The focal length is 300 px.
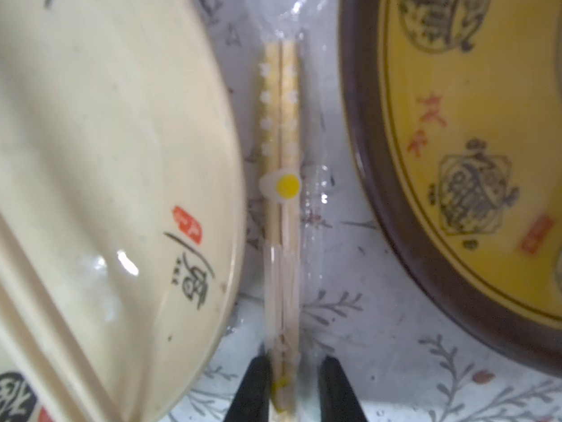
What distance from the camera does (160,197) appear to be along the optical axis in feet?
0.258

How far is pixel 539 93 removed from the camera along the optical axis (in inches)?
2.63

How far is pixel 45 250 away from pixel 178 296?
0.041 meters

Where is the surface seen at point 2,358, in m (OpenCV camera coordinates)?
(-0.086, 0.043, 0.098)

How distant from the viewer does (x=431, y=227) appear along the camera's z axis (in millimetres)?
70

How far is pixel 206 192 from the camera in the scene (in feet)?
0.232

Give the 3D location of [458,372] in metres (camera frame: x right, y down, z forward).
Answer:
(0.057, 0.048, 0.094)

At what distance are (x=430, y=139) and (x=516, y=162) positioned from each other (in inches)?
0.91

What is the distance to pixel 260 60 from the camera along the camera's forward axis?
0.072m

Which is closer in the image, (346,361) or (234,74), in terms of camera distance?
(234,74)

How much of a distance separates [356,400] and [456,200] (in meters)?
0.053

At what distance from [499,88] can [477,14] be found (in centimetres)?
1.6

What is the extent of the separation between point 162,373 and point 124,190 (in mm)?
46

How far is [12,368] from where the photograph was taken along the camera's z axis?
0.098 meters

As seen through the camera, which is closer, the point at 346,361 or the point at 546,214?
the point at 546,214

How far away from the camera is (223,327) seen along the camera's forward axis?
73 mm

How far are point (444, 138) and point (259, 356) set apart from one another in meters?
0.077

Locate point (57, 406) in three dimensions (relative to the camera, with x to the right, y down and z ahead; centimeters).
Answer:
(-5.4, 4.4, 7.7)

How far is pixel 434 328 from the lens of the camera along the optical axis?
90mm

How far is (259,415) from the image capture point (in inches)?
2.91
